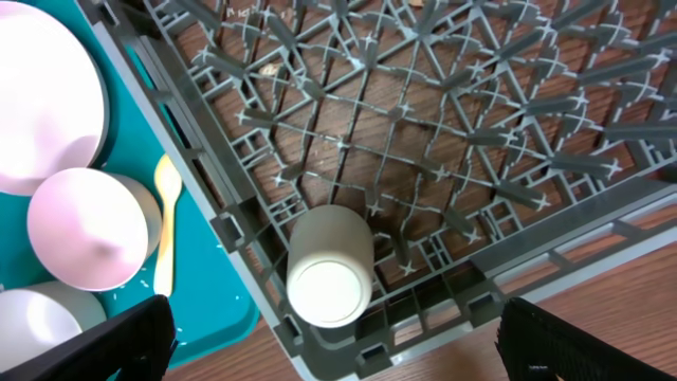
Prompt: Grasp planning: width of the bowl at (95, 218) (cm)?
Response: 12cm wide.

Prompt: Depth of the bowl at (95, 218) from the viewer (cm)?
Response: The camera is 36cm from the bowl at (95, 218).

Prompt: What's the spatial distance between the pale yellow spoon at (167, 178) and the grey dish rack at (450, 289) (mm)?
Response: roughly 290mm

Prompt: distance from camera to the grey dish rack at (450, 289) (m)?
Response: 0.30m or so.

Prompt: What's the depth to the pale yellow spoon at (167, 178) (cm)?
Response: It's roughly 35cm from the lens.

